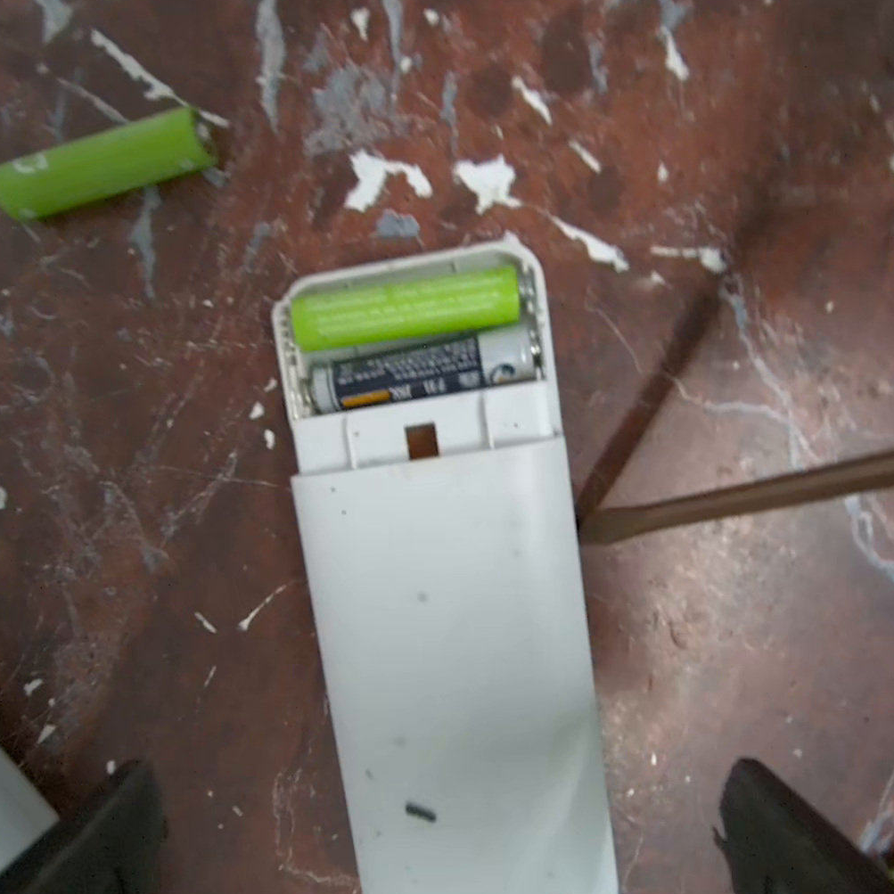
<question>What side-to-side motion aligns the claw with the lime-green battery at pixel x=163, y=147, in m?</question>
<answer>left by 0.05 meters</answer>
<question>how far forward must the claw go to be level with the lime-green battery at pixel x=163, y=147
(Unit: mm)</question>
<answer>67 millimeters</answer>
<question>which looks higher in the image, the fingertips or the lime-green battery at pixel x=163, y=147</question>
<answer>the lime-green battery at pixel x=163, y=147</answer>
